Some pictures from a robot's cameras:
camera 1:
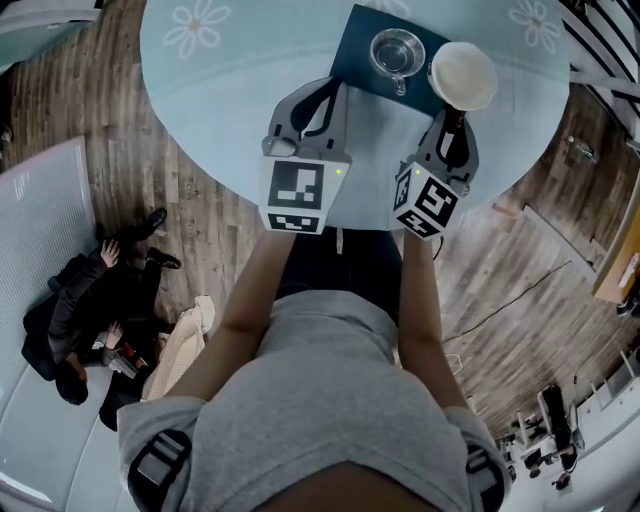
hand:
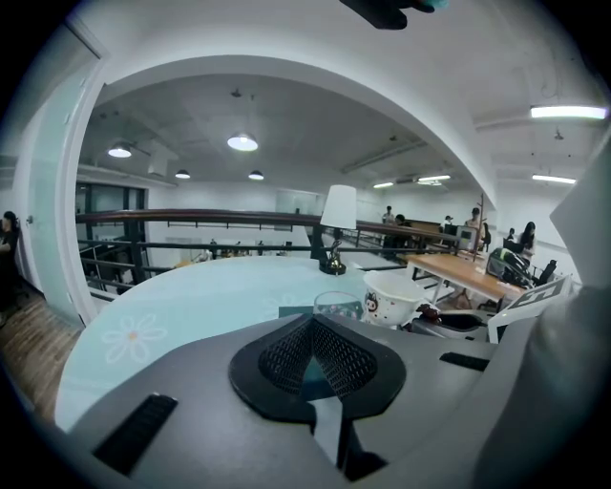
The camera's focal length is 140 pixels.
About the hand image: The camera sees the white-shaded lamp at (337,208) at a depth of 0.57 m.
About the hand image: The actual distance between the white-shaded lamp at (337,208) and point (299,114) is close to 3.66 m.
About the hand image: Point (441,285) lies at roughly 1.44 m from the camera.
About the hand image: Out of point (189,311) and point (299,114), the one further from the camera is point (299,114).
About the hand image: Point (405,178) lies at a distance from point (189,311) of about 6.75 m.
